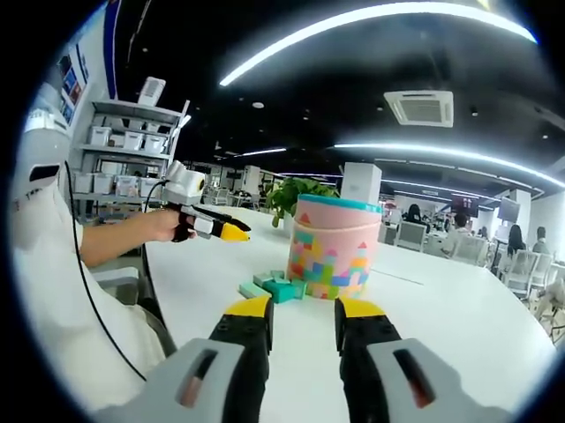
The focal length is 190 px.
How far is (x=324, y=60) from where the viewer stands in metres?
1.712

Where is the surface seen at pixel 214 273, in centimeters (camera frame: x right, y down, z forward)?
(-18.5, 13.3, 37.6)

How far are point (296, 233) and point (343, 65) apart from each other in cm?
243.6

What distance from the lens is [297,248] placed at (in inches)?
15.22

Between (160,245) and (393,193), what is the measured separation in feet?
20.850

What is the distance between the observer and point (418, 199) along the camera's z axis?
507.4cm

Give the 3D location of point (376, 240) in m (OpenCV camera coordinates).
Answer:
(0.171, 0.054, 0.370)

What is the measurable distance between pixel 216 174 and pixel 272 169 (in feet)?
6.015

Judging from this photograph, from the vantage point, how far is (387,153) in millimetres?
4400

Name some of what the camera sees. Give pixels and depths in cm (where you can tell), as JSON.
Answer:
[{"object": "table", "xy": [459, 326]}, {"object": "green blocks", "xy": [275, 288], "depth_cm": 31.5}]

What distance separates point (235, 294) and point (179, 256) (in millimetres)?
224

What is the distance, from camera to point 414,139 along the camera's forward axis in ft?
10.025

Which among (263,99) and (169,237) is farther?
(263,99)

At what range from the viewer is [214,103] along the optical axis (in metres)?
3.076

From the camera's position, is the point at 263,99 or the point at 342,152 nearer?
the point at 263,99

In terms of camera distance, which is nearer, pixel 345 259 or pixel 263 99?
pixel 345 259

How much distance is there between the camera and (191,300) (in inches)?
9.92

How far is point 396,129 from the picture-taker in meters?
2.921
